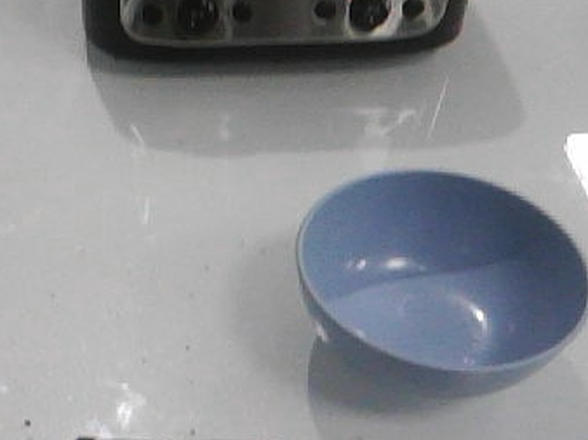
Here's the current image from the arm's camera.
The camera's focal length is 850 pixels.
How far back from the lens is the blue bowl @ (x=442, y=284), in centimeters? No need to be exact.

~46 centimeters.

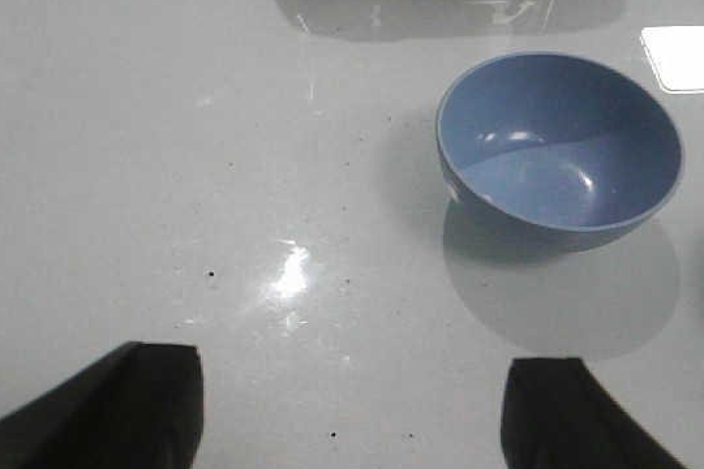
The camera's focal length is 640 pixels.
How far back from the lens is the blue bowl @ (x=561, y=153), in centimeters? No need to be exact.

~42 centimeters.

